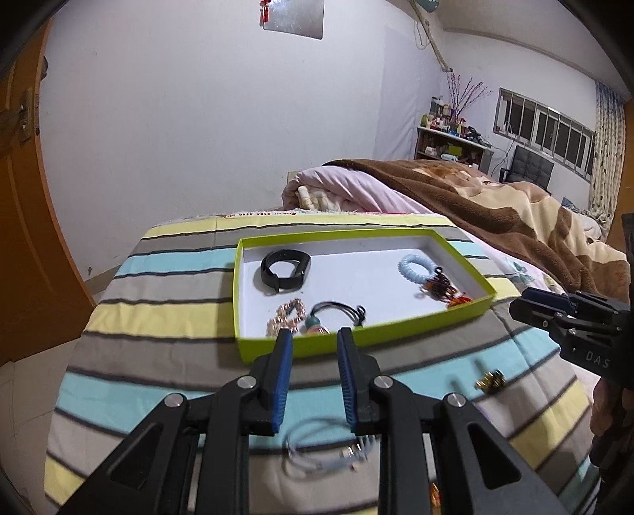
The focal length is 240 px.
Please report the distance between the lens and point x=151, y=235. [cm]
34.4 cm from the camera.
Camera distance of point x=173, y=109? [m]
Depth: 0.773 m.
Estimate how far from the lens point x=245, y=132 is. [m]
Around 1.068 m.
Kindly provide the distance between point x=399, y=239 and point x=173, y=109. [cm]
They're about 110.1 cm apart.
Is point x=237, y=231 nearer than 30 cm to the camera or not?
nope
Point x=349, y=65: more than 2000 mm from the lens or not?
nope
